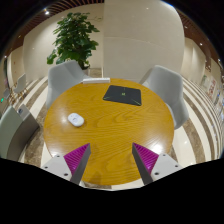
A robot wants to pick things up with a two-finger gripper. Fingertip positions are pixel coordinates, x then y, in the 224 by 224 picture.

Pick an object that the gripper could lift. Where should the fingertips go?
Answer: [[68, 123], [81, 115]]

